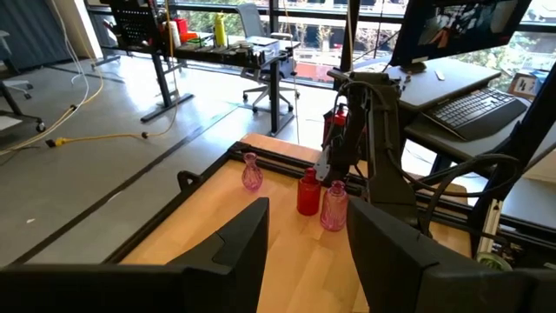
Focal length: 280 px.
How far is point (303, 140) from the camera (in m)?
2.607
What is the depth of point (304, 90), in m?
3.516
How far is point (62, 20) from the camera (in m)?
4.036
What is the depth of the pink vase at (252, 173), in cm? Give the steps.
True size ≈ 11.0 cm
Edges: (252, 153), (252, 190)
Apparent size = 190 − 153 = 37 px
Distance from the camera = focal length × true size ÷ apparent size = 280 × 11.0 ÷ 37 = 83.2 cm
